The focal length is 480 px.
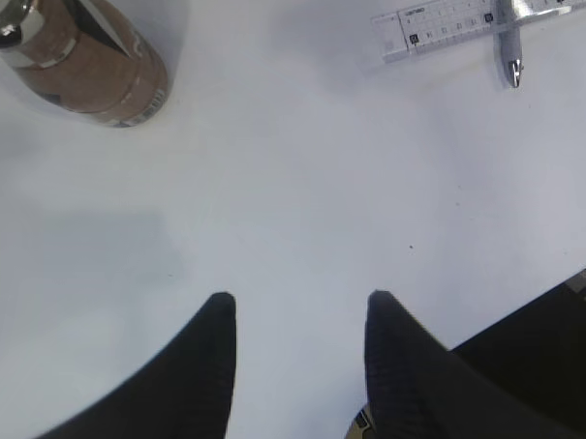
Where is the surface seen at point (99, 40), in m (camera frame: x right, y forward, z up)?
(-0.087, 0.212, 0.080)

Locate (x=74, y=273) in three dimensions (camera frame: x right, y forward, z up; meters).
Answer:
(-0.142, 0.313, -0.035)

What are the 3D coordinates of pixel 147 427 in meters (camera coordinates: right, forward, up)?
(-0.020, 0.066, -0.028)

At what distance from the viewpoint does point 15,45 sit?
0.583ft

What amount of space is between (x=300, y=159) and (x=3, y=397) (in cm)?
24.8

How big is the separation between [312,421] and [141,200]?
18.1cm

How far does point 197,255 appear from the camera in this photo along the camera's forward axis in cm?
31.1

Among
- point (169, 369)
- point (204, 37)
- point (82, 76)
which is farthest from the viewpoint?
point (204, 37)

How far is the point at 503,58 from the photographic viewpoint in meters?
0.30

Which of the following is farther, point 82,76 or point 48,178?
point 48,178

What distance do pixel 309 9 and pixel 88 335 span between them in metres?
0.26

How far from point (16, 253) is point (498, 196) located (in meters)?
0.31

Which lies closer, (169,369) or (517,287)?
(169,369)

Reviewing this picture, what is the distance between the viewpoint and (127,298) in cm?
31.3

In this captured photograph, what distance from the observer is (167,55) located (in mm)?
307

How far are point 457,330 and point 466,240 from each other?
0.06 m

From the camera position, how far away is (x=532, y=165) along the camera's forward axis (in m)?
0.31

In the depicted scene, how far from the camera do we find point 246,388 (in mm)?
315

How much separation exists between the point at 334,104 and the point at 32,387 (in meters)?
0.27

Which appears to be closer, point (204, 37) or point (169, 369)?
point (169, 369)

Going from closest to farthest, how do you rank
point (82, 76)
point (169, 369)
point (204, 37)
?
point (169, 369) < point (82, 76) < point (204, 37)

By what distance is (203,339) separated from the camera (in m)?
0.09

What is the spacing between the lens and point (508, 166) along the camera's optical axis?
307 millimetres
